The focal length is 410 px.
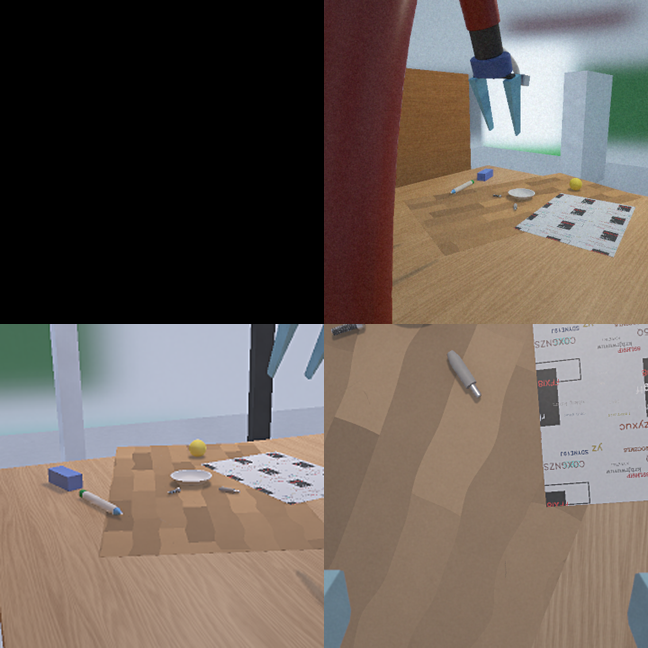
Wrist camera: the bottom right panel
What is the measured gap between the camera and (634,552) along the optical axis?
11.99 inches

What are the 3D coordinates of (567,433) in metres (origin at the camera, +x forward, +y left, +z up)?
(0.308, -0.062, 0.040)

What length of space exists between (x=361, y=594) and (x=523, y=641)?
0.14 meters

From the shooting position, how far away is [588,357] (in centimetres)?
30.5

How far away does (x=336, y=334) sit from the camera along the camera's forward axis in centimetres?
32.1

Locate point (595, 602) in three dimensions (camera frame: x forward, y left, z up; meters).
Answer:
(0.308, -0.083, -0.088)

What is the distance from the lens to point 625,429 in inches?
11.93

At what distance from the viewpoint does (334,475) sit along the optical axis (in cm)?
32.8

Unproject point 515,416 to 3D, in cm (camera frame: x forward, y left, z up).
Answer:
(31.2, -2.2, 5.4)

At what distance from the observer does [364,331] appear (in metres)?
0.32

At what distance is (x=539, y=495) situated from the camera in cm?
31.1

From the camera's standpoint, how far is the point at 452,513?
0.32m

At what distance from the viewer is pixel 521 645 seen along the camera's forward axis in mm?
314
